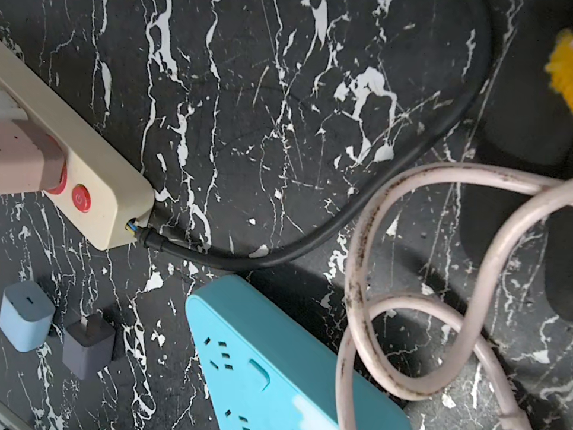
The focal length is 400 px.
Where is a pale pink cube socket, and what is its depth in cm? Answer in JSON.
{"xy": [4, 157], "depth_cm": 22.0}
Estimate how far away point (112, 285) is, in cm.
31.3
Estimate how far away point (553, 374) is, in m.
0.17
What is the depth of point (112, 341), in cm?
32.9
